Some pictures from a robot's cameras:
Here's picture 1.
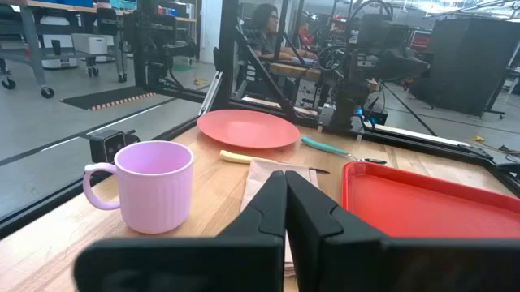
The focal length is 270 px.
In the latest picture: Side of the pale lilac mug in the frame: left.
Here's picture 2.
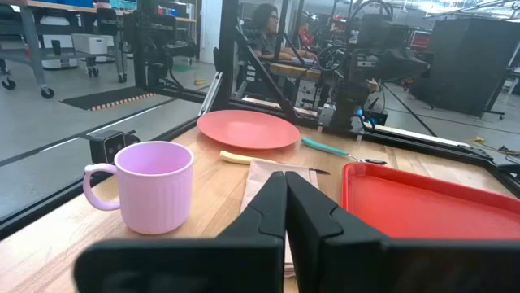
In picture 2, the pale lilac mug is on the left.
